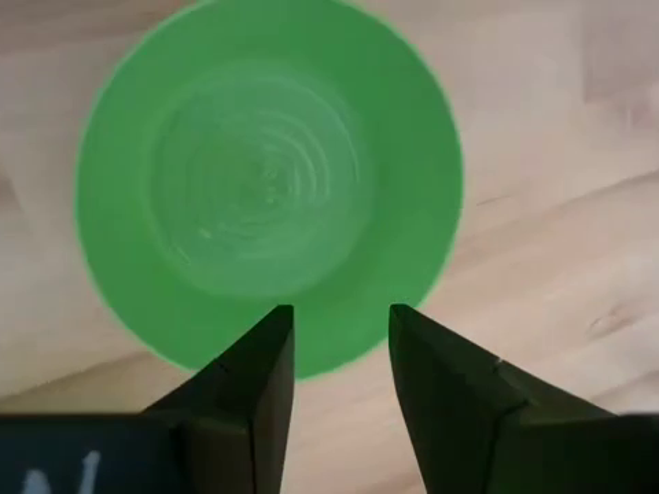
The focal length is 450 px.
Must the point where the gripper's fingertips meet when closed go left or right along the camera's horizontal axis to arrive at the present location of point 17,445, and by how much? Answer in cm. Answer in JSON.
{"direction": "left", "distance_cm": 2.8}

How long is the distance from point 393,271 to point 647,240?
185 mm

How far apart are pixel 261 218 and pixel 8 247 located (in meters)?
0.091

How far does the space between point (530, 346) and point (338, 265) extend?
0.138 meters

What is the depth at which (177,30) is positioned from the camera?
123 millimetres

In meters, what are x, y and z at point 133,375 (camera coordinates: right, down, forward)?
(-0.081, 0.053, 0.178)

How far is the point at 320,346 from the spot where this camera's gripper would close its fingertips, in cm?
5.6

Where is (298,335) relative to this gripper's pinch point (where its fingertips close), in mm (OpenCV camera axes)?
(-16, 14, 60)

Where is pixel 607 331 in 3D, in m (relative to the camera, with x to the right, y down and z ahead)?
(0.169, 0.052, 0.278)

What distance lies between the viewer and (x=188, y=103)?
0.505 feet

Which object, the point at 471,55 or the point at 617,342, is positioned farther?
the point at 617,342

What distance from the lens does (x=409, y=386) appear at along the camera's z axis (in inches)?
3.51

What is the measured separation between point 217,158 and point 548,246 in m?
0.177

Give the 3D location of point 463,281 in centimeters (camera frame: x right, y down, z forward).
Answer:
(6.7, 1.8, 22.7)

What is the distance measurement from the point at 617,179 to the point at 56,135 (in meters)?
0.265

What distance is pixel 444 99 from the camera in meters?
0.140

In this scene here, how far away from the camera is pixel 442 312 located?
0.227 meters

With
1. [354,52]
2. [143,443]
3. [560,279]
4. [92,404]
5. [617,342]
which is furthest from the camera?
[617,342]

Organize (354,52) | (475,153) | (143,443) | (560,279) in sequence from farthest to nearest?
(560,279)
(475,153)
(354,52)
(143,443)

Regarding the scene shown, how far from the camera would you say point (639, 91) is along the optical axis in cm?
23.2

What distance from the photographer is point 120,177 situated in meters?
0.142

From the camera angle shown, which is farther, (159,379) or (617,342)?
(617,342)

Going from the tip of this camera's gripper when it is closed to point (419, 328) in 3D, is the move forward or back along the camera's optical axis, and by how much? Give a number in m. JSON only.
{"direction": "back", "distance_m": 0.021}

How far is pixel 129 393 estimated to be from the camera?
0.179m

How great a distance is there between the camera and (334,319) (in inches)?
6.83

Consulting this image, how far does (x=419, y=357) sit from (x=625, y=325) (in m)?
0.262
